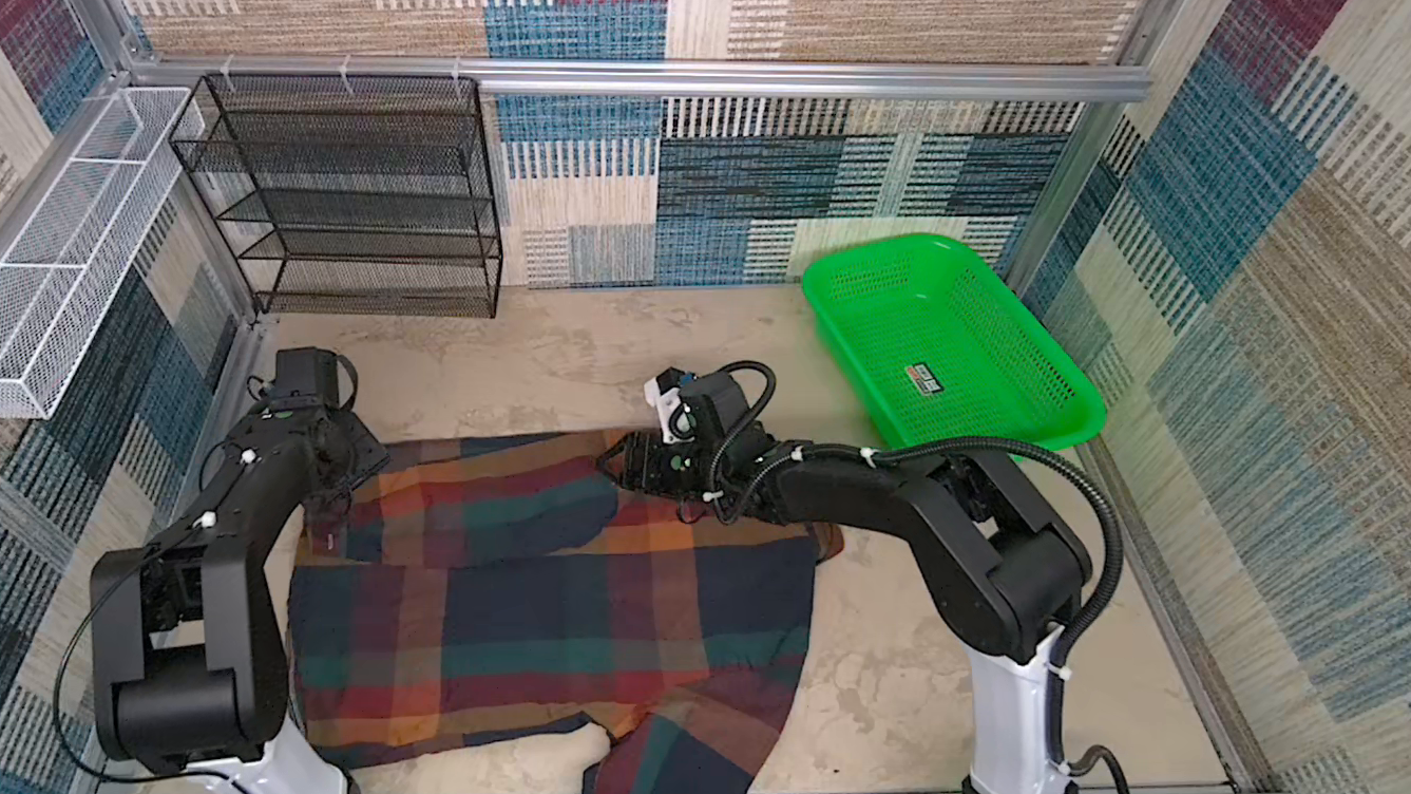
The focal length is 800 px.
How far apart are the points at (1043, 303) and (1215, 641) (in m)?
0.516
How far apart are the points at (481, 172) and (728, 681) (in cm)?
67.3
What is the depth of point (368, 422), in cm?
108.8
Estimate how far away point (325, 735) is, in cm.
83.4
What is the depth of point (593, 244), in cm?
121.0
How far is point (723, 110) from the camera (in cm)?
104.6
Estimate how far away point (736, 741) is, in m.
0.802
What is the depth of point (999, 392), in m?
1.100
